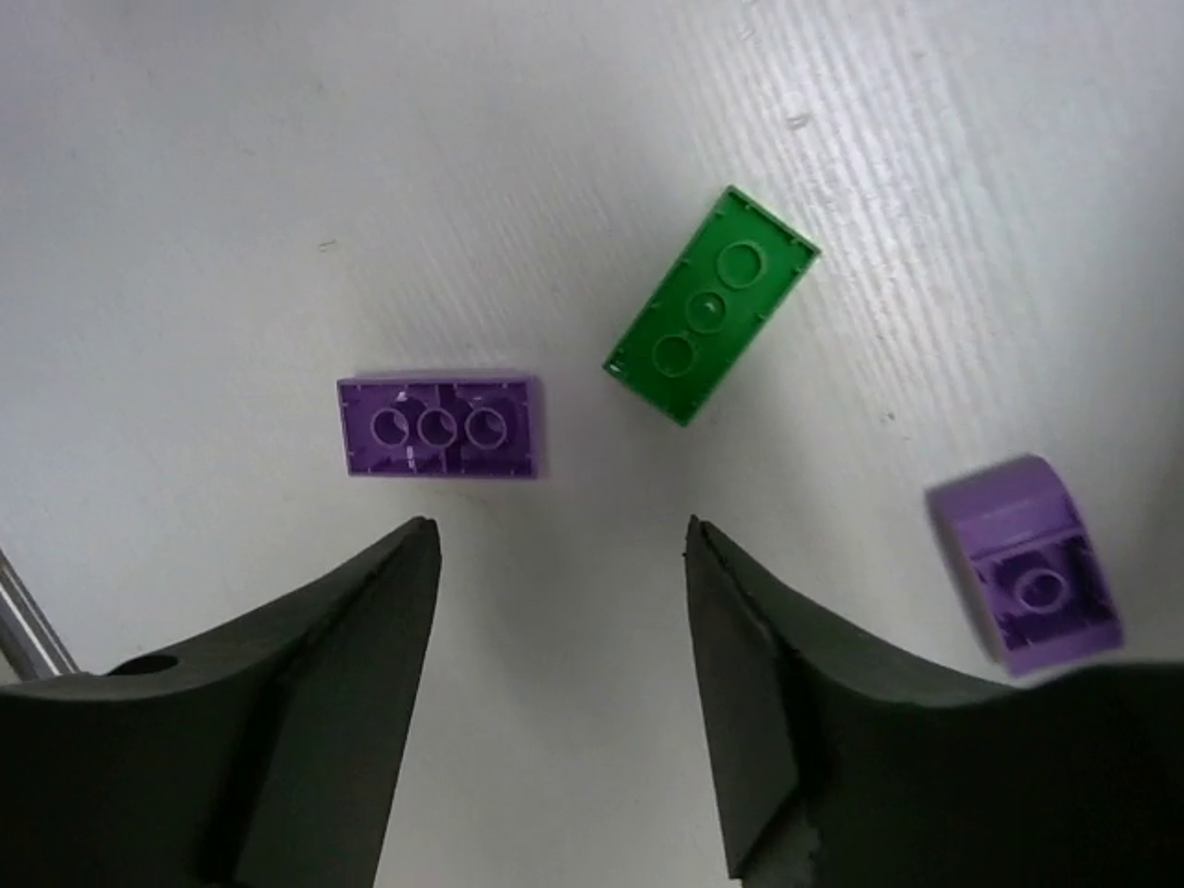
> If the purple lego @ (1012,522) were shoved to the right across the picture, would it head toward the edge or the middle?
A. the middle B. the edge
B
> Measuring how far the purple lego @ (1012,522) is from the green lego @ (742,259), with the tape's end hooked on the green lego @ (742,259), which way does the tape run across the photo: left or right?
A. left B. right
B
